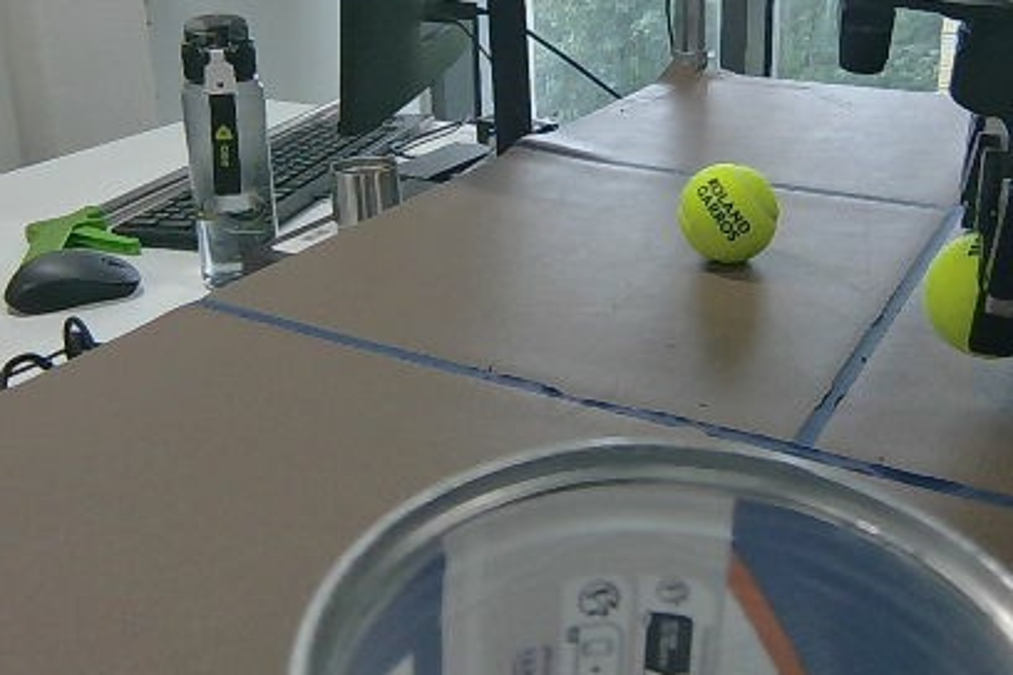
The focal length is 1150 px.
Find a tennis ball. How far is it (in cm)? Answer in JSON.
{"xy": [728, 214], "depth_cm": 76.1}
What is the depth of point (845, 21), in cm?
56.2
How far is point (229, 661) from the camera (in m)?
0.416
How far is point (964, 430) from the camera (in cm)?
56.6
